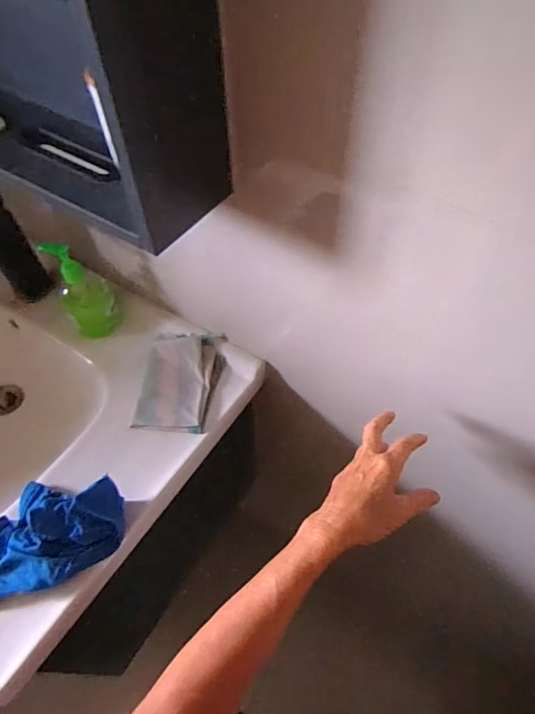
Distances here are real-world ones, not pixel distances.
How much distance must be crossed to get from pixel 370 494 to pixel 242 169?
32.3cm

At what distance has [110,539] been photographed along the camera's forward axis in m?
0.528

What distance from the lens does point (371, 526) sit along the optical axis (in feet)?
1.228

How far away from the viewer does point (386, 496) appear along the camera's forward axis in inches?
15.01

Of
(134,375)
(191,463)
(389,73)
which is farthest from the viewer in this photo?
(134,375)

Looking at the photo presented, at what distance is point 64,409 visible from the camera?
0.863 meters

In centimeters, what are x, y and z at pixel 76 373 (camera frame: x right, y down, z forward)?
(-34.0, 3.0, 85.7)

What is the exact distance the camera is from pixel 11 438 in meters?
0.838

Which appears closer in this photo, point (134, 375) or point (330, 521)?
point (330, 521)

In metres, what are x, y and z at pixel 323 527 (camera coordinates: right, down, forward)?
(0.047, 0.140, 0.368)

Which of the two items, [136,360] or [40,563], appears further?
[136,360]

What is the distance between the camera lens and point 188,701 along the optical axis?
30.5cm

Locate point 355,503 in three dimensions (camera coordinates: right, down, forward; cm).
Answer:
(7.5, 12.3, 37.4)

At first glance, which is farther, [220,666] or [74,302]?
[74,302]

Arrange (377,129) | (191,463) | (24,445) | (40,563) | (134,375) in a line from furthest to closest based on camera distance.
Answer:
(24,445) → (134,375) → (191,463) → (40,563) → (377,129)

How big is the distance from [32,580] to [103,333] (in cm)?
35.3

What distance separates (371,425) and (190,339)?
1.127 ft

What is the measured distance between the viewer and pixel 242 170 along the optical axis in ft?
1.479

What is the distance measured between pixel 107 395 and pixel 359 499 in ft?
1.396

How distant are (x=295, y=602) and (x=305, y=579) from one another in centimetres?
2.0

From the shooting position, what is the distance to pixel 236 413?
0.656 m

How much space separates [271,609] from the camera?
0.341 m
